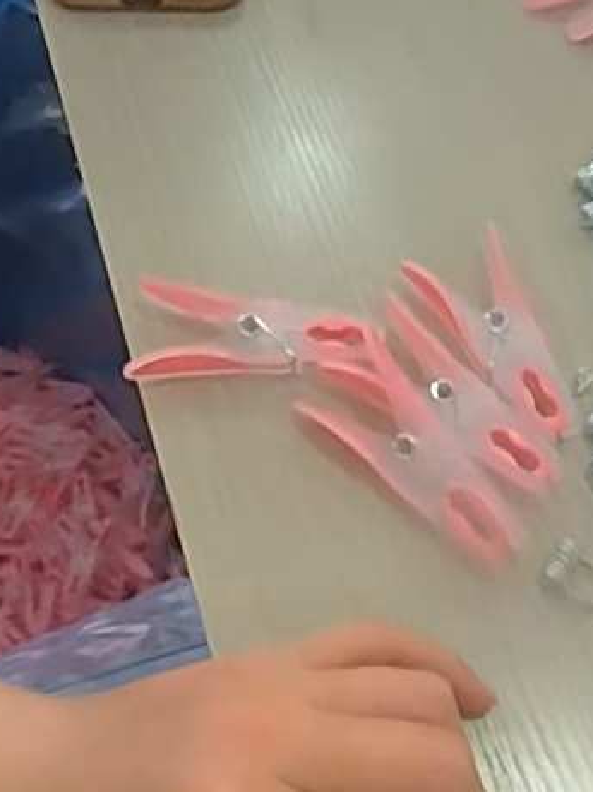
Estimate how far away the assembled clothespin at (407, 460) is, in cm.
32.8
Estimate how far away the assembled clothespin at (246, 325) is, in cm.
34.6
